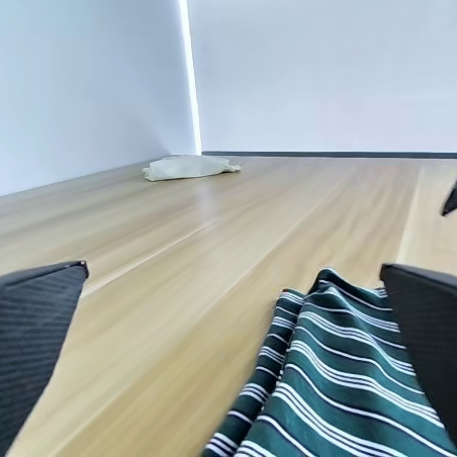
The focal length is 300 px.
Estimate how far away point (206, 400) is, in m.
0.194
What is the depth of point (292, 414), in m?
0.165
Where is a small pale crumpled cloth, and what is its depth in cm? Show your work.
Position in the image: (187, 169)
Edges: (142, 170), (230, 163)
Apparent size = sqrt((230 - 142)**2 + (170 - 163)**2) = 88 px
True size ~ 21.0 cm
Distance = focal length * true size / apparent size = 300 * 21.0 / 88 = 71.6 cm
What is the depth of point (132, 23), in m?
0.786
